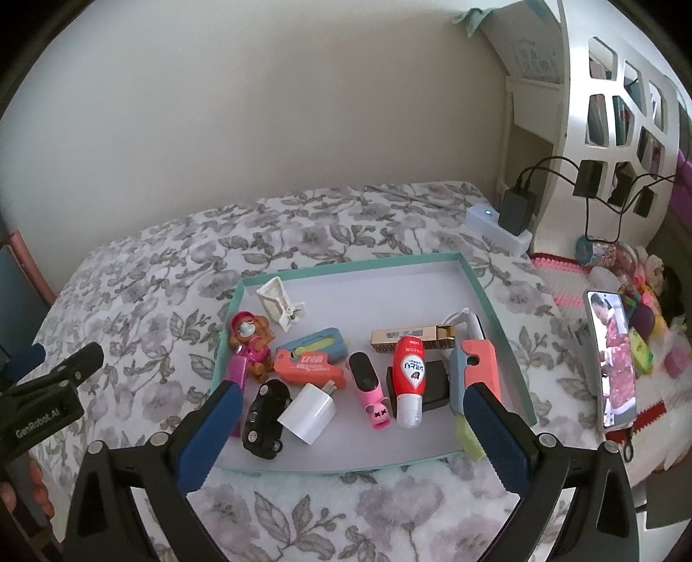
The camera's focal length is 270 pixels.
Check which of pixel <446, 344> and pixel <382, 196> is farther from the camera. pixel <382, 196>
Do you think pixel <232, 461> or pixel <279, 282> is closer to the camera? pixel <232, 461>
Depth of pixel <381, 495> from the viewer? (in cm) 17.6 centimetres
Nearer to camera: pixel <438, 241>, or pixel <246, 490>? pixel <246, 490>
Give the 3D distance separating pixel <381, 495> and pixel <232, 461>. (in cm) 13.8 centimetres
